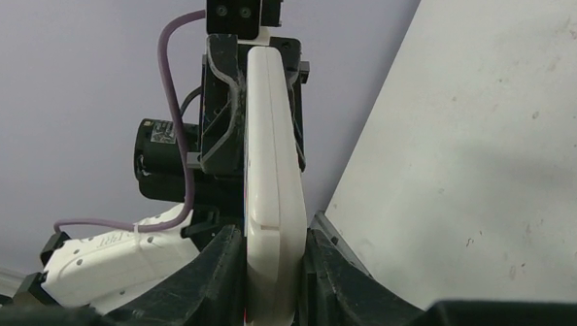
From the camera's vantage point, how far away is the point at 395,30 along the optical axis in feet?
2.427

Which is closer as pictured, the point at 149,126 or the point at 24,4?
the point at 149,126

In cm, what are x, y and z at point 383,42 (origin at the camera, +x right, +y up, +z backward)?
(16.4, 20.8, -74.0)

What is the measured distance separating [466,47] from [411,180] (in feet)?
0.590

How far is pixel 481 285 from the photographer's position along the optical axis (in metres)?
0.369

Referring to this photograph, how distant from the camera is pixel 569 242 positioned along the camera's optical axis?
0.307 m

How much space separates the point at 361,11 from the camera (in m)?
0.722

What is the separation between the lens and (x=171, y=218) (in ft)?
1.349

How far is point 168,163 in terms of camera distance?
0.354 meters

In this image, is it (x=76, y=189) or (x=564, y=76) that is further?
(x=76, y=189)

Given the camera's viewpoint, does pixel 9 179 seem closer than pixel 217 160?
No

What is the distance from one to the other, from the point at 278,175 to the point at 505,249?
30.4cm

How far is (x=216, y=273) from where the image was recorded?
0.317 ft

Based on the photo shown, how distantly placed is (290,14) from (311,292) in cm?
65.6

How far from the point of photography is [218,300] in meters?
0.083

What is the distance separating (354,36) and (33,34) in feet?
1.660

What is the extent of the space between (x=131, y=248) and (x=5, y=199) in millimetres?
412

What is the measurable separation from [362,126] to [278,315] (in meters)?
0.672

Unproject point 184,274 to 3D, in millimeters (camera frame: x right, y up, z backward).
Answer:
(-24, -26, -96)

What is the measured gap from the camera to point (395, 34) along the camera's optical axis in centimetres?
74.2

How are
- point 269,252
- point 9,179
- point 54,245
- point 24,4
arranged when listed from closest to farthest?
point 269,252 < point 54,245 < point 24,4 < point 9,179

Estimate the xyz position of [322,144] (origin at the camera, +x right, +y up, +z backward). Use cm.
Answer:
(6.2, 3.3, -76.4)

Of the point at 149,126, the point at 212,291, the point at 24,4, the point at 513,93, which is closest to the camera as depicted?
the point at 212,291
